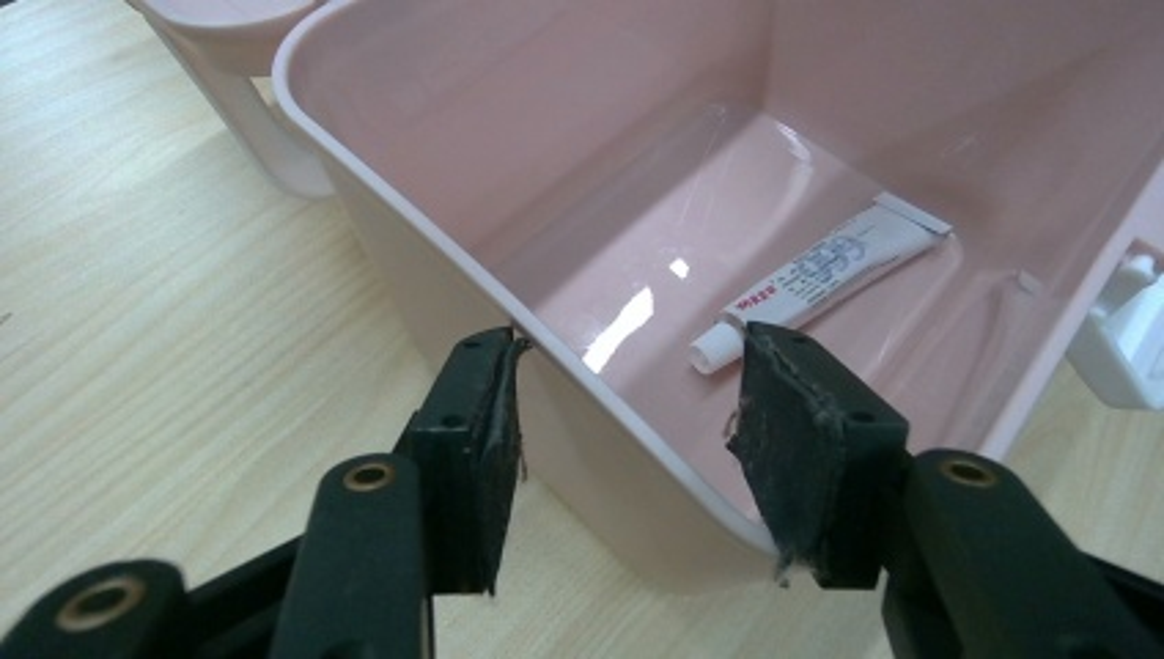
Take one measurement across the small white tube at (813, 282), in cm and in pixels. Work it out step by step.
True span ≈ 2.1 cm
Edge pixels: (799, 258), (827, 305)
Apparent span = √((827 - 799)² + (305 - 258)²) = 55 px
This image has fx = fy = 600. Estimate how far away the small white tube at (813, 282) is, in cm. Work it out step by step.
Depth = focal length × true span / apparent span = 600 × 2.1 / 55 = 22.9 cm
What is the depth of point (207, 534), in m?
0.199
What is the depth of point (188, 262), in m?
0.249
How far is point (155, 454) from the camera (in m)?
0.211
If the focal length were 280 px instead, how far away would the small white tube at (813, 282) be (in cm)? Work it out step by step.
Depth = focal length × true span / apparent span = 280 × 2.1 / 55 = 10.7 cm
